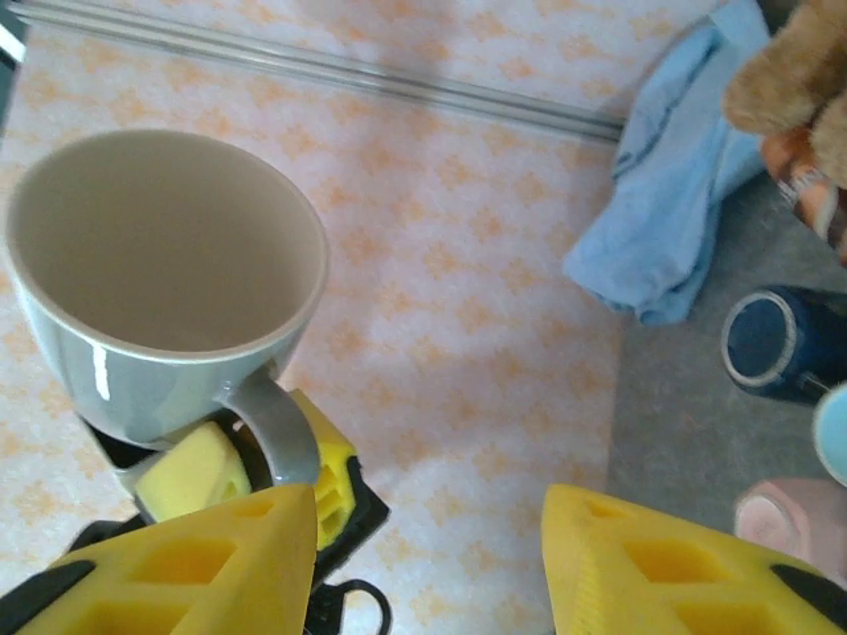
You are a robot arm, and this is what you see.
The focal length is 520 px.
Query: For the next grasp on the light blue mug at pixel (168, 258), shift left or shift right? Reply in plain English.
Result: The light blue mug at pixel (168, 258) lies to the gripper's left.
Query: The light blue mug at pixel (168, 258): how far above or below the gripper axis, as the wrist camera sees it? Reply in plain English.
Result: To line the gripper up with the light blue mug at pixel (168, 258) in its own frame, it must move 11 mm up.
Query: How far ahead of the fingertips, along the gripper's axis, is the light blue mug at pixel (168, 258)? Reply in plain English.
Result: The gripper's remaining advance to be level with the light blue mug at pixel (168, 258) is 101 mm.
